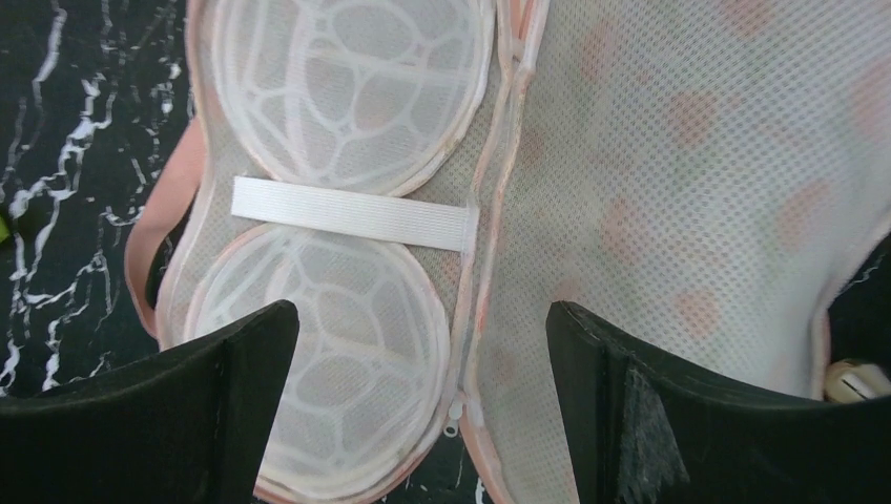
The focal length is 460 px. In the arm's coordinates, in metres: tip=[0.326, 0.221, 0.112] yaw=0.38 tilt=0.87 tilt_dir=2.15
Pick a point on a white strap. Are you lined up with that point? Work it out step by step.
White strap: at (378, 217)
Going straight down, the gripper lands at: (466, 284)
Offset right in the picture ≈ -0.046 m
Offset up in the picture ≈ 0.034 m
Picture right, in the arm's axes = (cos(yaw), sin(yaw)) = (cos(0.38), sin(0.38)) = (0.929, 0.371)
Picture up, in the arm's axes = (-sin(yaw), cos(yaw)) = (-0.371, 0.929)
Move = offset right × picture right + offset up × picture up = -0.046 × (0.929, 0.371) + 0.034 × (-0.371, 0.929) = (-0.055, 0.015) m
Goal = tip + move = (0.326, 0.221) + (-0.055, 0.015) = (0.271, 0.236) m
Length of the move = √((-0.055)² + 0.015²) = 0.057 m
Lined up (within 0.02 m)? 0.057 ≥ 0.02, so no
